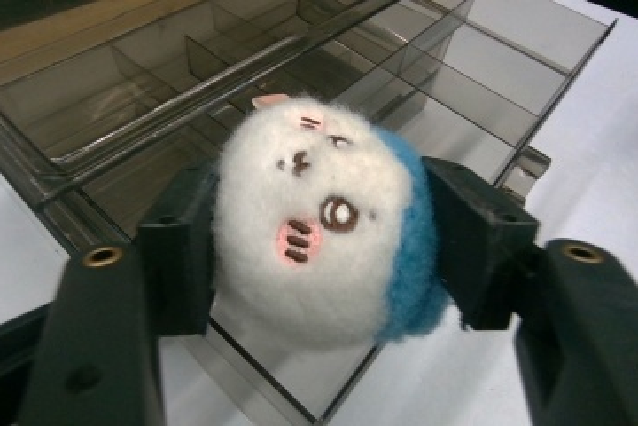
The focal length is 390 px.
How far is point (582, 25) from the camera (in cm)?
17.1
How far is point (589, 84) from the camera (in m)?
0.32
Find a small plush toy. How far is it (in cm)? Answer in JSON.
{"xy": [325, 233], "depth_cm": 8.8}
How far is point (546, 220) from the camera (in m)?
0.23
